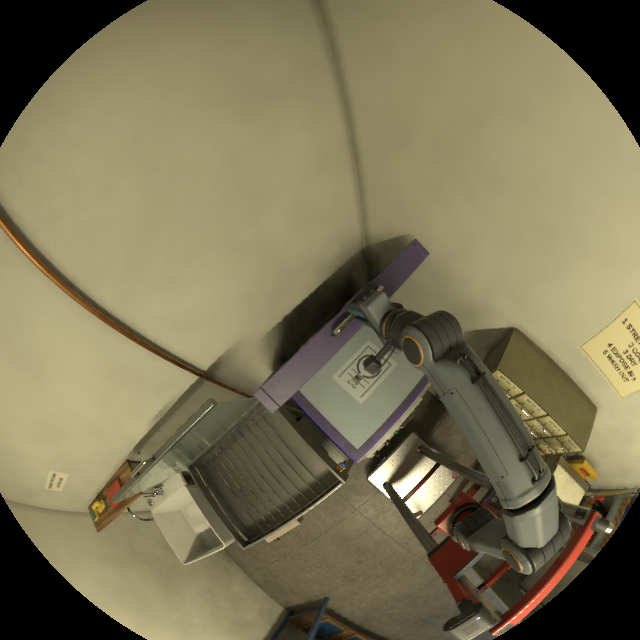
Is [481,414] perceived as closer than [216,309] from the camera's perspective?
Yes

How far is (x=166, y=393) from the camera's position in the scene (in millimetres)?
668

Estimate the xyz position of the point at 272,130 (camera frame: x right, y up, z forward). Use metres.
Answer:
(-0.125, 0.500, 0.416)

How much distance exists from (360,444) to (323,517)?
4.082ft

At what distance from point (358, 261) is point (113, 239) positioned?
1019mm

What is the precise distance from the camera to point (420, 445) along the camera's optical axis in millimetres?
1353

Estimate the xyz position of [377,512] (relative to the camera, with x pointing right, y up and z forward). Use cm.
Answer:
(48.1, -160.9, 128.7)

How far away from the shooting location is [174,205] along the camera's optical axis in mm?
385

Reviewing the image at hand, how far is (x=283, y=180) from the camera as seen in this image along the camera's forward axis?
545 millimetres

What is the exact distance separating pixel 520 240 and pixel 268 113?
0.756 meters

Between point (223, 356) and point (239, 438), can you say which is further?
point (239, 438)

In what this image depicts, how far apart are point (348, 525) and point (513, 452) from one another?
6.379ft

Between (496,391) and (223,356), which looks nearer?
(496,391)

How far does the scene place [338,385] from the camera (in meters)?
1.036

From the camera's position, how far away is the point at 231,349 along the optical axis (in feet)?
2.655

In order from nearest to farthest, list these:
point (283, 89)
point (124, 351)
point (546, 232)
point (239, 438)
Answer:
point (546, 232), point (283, 89), point (124, 351), point (239, 438)

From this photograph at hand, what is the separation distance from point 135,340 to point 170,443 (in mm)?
309

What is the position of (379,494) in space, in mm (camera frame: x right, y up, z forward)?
(496, -1454, 1373)

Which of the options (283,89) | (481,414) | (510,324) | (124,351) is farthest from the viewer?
(510,324)

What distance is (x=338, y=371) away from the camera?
3.515 ft

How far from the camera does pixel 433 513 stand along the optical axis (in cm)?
115.2

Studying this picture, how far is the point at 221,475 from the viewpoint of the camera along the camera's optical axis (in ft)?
3.275

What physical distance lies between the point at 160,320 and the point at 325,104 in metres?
0.818
